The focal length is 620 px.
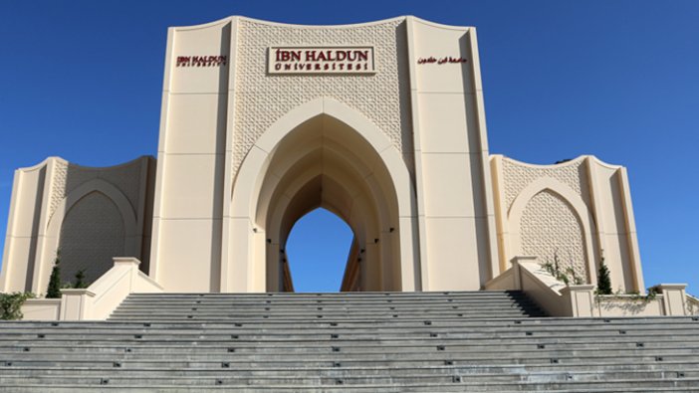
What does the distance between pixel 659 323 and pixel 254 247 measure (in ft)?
39.6

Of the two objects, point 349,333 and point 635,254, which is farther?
point 635,254

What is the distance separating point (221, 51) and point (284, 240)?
27.5ft

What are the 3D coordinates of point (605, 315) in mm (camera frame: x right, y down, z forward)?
(5067, 2362, 12258)

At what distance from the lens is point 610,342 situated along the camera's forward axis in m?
9.73

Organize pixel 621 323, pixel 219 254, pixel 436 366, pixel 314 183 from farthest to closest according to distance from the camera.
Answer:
pixel 314 183 → pixel 219 254 → pixel 621 323 → pixel 436 366

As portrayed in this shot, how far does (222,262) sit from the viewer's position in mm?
16906

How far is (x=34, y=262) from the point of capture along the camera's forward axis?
19.0 metres

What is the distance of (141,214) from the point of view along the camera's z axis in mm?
19328

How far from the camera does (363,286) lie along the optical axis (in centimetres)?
2089

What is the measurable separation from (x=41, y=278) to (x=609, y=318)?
630 inches

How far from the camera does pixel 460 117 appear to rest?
61.1 feet

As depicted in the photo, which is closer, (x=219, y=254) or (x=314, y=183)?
(x=219, y=254)

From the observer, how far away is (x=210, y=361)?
8789mm

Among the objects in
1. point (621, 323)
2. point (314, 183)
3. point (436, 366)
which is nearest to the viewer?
point (436, 366)

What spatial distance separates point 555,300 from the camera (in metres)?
12.3

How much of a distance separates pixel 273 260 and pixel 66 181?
23.3 ft

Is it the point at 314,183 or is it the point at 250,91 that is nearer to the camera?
the point at 250,91

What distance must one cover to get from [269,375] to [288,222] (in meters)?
16.9

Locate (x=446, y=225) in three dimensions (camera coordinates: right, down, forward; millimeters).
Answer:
(2747, 817, 17547)

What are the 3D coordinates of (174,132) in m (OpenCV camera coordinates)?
(-5.15, -1.88, 18.27)

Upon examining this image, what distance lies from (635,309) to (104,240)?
1508 centimetres

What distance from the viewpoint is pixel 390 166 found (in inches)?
710
